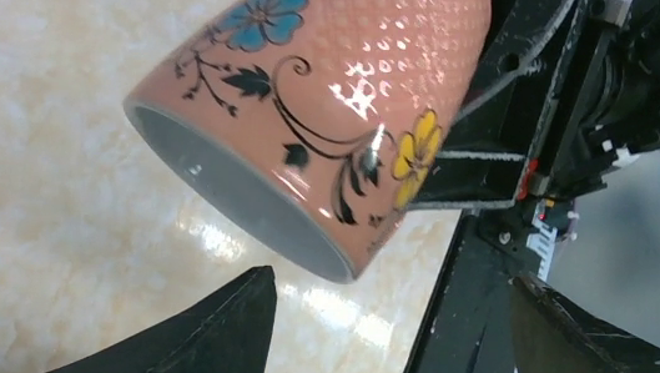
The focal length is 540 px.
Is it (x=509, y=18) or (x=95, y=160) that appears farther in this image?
(x=95, y=160)

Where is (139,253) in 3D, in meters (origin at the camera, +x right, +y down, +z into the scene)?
(-0.156, 0.056, 0.460)

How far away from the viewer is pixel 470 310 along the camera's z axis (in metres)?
0.574

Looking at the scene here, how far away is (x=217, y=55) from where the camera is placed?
0.143m

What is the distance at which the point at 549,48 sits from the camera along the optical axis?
213 mm

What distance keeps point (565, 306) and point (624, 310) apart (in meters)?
0.683

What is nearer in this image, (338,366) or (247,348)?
(247,348)

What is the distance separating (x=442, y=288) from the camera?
572 mm

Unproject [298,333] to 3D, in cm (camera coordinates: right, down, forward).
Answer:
(-2.7, 13.5, 49.3)

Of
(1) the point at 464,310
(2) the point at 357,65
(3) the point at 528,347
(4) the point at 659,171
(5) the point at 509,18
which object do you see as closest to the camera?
(3) the point at 528,347

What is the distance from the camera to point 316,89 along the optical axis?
139mm

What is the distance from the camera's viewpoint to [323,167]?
0.137m

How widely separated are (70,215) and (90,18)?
18.3 cm

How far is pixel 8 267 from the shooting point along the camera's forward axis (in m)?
0.420

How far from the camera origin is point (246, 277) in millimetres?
140

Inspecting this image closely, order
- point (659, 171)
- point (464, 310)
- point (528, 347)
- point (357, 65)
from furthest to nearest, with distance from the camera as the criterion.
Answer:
point (659, 171), point (464, 310), point (357, 65), point (528, 347)

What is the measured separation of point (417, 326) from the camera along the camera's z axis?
1.790ft

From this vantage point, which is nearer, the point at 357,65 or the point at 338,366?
the point at 357,65

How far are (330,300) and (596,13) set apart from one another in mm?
369

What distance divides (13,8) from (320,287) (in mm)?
355

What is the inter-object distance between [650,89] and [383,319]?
33.0 centimetres

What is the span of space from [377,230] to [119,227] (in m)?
0.364

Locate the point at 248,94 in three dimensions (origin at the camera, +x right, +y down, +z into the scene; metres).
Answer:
(-0.020, -0.023, 0.138)
